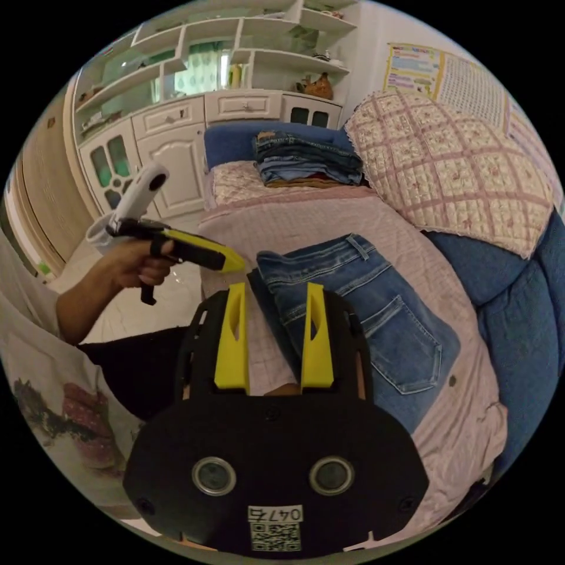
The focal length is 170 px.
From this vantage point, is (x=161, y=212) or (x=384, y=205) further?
(x=161, y=212)

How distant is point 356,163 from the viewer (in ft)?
2.08

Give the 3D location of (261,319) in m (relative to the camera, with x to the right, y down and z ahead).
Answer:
(-0.047, 0.066, 0.323)

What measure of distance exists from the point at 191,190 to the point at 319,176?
4.369 ft

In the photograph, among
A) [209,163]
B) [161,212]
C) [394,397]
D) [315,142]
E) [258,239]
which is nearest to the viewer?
[394,397]

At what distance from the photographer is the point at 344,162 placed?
0.63 meters

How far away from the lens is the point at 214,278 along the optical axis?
370mm

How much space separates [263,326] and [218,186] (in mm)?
709

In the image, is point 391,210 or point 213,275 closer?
point 213,275

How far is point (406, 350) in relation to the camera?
28.5 centimetres

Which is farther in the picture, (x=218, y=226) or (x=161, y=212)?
(x=161, y=212)

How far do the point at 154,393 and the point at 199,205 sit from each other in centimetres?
173.9

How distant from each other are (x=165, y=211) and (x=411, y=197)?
2.05 metres

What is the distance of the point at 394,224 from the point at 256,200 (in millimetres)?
561

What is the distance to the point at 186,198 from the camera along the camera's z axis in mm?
1378

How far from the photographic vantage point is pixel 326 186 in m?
0.69

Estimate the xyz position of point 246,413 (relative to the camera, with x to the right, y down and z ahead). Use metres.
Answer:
(-0.013, 0.042, 0.044)

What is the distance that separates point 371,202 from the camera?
647 millimetres

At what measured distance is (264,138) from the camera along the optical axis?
0.60 m

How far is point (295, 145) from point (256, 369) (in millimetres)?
829

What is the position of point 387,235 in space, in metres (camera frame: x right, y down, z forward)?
(0.372, -0.183, 0.518)

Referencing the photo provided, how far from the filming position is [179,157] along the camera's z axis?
102.7cm

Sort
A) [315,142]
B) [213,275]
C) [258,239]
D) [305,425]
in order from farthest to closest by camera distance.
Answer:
[315,142]
[258,239]
[213,275]
[305,425]
